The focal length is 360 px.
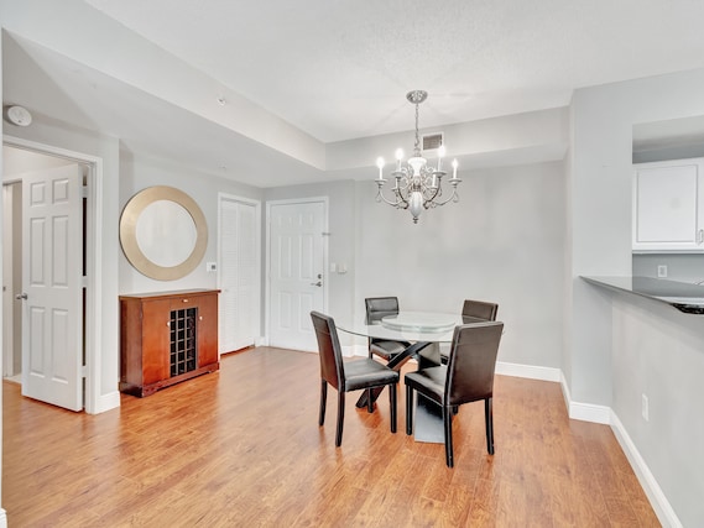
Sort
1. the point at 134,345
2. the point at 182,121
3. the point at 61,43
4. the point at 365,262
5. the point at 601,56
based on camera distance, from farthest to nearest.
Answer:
the point at 365,262
the point at 134,345
the point at 182,121
the point at 601,56
the point at 61,43

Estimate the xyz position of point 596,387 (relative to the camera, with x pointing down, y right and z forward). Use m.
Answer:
(0.98, 1.94, 2.75)

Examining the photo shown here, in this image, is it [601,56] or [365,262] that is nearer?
[601,56]

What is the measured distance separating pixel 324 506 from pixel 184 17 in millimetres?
2757

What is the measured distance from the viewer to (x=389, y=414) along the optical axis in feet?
9.64

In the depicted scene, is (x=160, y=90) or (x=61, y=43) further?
(x=160, y=90)

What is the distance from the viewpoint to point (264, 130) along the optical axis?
10.7ft

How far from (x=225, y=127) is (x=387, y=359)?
2.32m

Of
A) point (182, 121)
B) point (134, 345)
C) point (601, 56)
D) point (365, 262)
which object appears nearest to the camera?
point (601, 56)

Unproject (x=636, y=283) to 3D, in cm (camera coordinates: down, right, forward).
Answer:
(10, 148, 180)

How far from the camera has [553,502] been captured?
5.98ft

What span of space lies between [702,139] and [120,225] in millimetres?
5322

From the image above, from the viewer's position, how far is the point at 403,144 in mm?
3777

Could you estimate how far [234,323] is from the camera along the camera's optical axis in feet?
16.0

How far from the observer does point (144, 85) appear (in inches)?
88.8

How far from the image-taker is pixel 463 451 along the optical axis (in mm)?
2331

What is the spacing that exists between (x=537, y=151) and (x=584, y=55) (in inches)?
43.4

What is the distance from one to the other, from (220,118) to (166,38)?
643 millimetres

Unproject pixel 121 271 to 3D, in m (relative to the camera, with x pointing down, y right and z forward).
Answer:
(0.07, -2.27, 3.61)

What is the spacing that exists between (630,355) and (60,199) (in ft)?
14.8

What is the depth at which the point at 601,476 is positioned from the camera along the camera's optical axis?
2.03 metres

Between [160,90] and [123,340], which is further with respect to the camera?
[123,340]

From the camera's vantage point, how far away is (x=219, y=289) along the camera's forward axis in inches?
169
